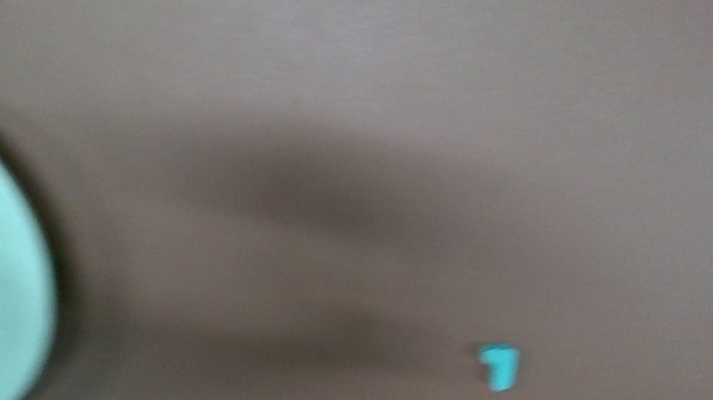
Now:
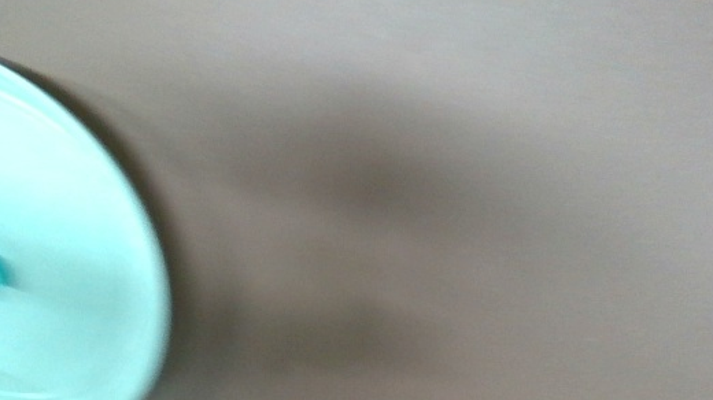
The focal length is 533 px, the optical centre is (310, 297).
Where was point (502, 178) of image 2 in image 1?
[343, 140]
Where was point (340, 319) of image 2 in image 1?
[223, 283]
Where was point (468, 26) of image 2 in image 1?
[292, 10]
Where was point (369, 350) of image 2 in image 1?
[253, 309]
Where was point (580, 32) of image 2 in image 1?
[386, 8]
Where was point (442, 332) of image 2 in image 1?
[315, 286]
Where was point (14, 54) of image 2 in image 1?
out of view
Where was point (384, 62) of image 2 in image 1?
[226, 46]
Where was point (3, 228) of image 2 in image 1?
out of view
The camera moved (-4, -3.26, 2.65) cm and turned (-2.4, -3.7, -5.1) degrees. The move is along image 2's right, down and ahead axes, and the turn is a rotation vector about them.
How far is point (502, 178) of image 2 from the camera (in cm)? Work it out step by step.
In image 1: (343, 140)
Lens distortion: small
With the camera's turn undone = (343, 140) rotated by (2.4, 3.7, 5.1) degrees = (394, 119)
Shift in x = 394 - 502 = -108 px
Pixels from centre = 394 - 310 = 84 px
Depth = (focal length × move right - pixels from centre × move ahead) / shift = (533 × (-4) - 84 × 2.65) / (-108) = (-2132 - 222.6) / (-108) = -2354.6 / (-108) = 21.8 cm
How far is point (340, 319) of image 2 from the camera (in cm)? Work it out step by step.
In image 1: (223, 283)
Lens distortion: small
With the camera's turn undone = (223, 283) rotated by (2.4, 3.7, 5.1) degrees = (260, 255)
Shift in x = 260 - 340 = -80 px
Pixels from centre = 260 - 310 = -50 px
Depth = (focal length × move right - pixels from centre × move ahead) / shift = (533 × (-4) - (-50) × 2.65) / (-80) = (-2132 - (-132.5)) / (-80) = -1999.5 / (-80) = 25.0 cm
